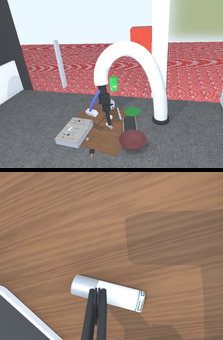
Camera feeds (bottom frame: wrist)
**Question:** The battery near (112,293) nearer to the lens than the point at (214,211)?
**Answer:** no

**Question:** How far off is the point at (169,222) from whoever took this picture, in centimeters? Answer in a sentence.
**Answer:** The camera is separated from the point at (169,222) by 10.8 cm.

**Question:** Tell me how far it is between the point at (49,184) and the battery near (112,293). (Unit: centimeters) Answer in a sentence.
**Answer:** The segment joining the point at (49,184) and the battery near (112,293) has a length of 8.1 cm.

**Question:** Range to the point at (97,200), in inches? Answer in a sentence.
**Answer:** Relative to the camera, the point at (97,200) sits at a depth of 4.4 in.

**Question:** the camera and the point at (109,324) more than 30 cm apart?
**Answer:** no

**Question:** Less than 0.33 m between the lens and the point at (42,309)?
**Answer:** yes

